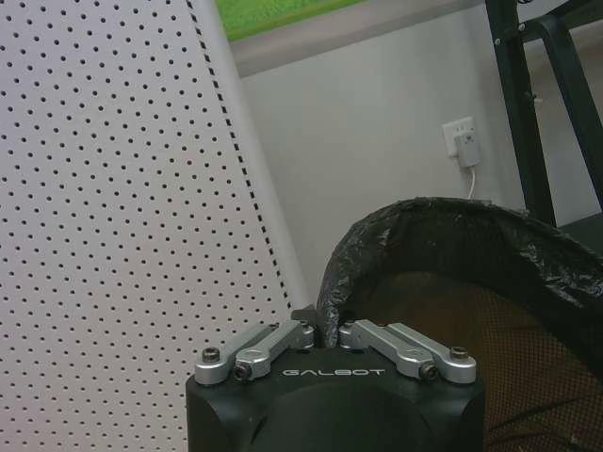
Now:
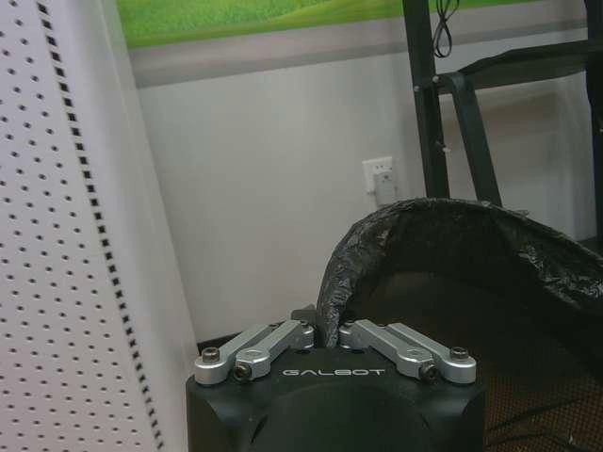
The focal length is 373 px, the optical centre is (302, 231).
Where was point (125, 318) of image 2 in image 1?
[279, 283]
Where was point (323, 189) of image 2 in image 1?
[405, 158]
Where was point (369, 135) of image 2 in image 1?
[447, 97]
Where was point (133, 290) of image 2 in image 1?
[284, 257]
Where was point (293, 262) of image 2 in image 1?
hidden
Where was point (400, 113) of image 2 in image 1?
[478, 70]
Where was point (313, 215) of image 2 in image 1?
[397, 184]
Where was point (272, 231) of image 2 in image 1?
[359, 204]
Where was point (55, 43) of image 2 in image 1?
[204, 46]
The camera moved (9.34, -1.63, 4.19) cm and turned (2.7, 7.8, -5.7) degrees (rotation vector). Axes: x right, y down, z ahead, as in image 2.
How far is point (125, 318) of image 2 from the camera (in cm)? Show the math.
In image 1: (279, 283)
Lens distortion: small
With the camera's turn undone = (279, 283) rotated by (-2.7, -7.8, 5.7) degrees = (221, 297)
Disparity in x = 221 − 125 = 96 px
Pixels from centre = 221 − 302 = -81 px
Depth = (focal length × move right − pixels from centre × move ahead) ÷ disparity = (373 × 9.34 − (-81) × 4.19) ÷ 96 = (3483.82 − (-339.39)) ÷ 96 = 3823.21 ÷ 96 = 39.8 cm
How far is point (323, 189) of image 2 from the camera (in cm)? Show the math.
In image 1: (405, 158)
Lens distortion: small
With the camera's turn undone = (405, 158) rotated by (-2.7, -7.8, 5.7) degrees = (357, 186)
Disparity in x = 357 − 323 = 34 px
Pixels from centre = 357 − 302 = 55 px
Depth = (focal length × move right − pixels from centre × move ahead) ÷ disparity = (373 × 9.34 − 55 × 4.19) ÷ 34 = (3483.82 − 230.45) ÷ 34 = 3253.37 ÷ 34 = 95.7 cm
